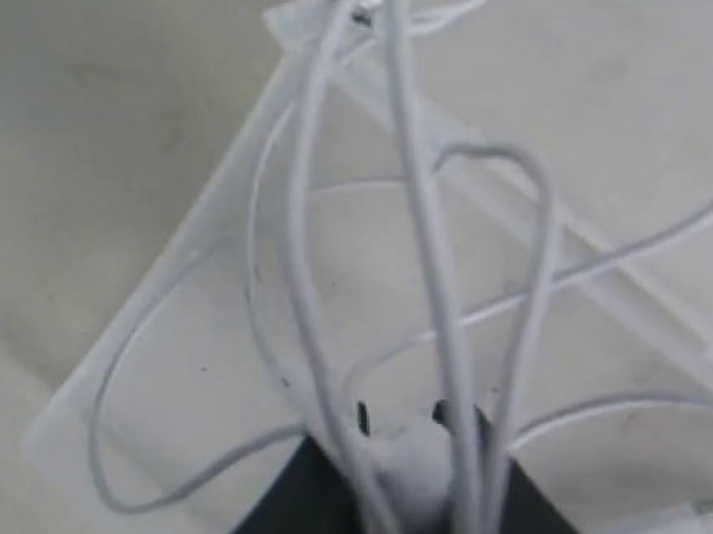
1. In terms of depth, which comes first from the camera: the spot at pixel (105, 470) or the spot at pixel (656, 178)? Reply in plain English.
It's the spot at pixel (656, 178).
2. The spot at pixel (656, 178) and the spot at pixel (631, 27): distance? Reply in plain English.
I get 0.025 m.
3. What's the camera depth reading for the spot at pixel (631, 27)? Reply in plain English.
Close to 0.129 m.
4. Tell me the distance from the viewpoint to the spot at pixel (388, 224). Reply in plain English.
It's about 0.149 m away.
